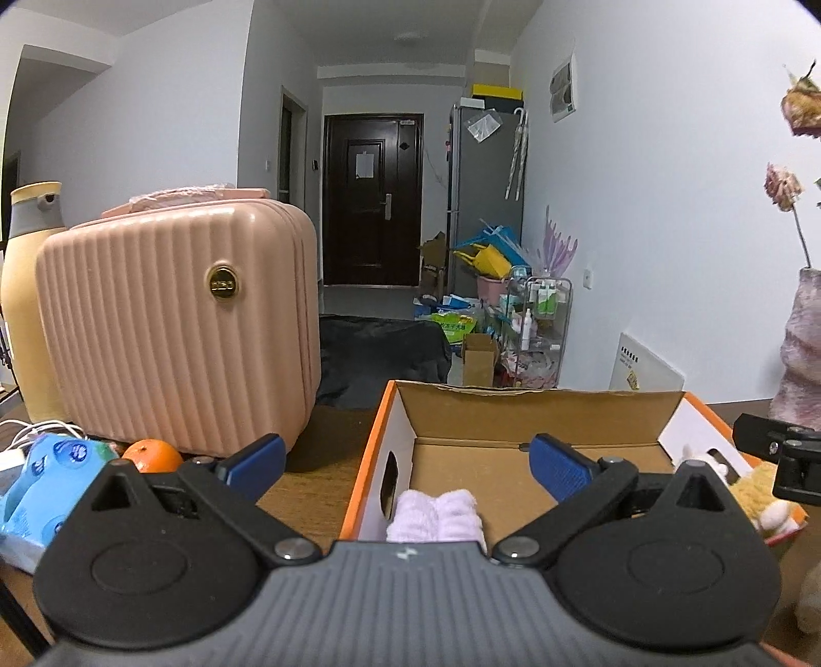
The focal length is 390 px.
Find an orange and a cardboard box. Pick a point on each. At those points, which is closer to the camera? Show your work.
Orange: at (149, 454), depth ≈ 25.5 cm
Cardboard box: at (480, 348), depth ≈ 203.2 cm
Compare the depths: 25.5 < 203.2
Closer to the camera: orange
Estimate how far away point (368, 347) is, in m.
1.128
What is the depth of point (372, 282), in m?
4.700
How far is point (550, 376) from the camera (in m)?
1.986
